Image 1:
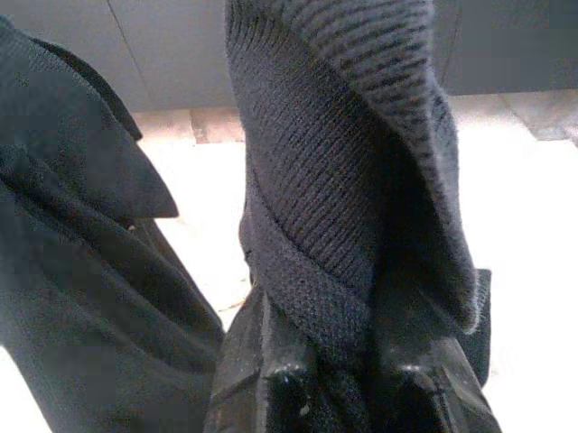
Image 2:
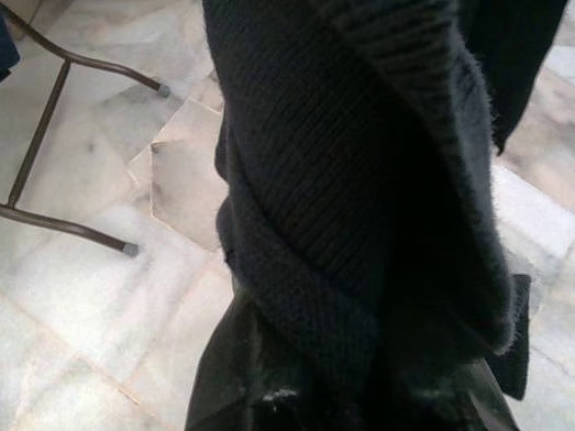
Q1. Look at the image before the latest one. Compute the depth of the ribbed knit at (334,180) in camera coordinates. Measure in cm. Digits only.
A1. 6.0

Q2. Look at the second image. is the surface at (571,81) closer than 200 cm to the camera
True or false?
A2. True

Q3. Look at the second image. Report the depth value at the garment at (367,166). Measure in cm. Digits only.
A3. 5.7

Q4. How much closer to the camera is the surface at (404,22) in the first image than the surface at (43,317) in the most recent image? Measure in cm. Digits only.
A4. 75.2

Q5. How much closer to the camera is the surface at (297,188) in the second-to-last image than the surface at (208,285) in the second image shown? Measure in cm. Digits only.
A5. 76.0

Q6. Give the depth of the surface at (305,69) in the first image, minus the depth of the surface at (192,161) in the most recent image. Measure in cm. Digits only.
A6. -91.5

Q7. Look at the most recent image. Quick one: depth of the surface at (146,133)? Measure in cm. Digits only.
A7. 102.5

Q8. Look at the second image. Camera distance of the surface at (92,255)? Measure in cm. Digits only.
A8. 86.3

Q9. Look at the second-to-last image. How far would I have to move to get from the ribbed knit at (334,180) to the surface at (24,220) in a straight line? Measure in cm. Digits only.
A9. 12.9

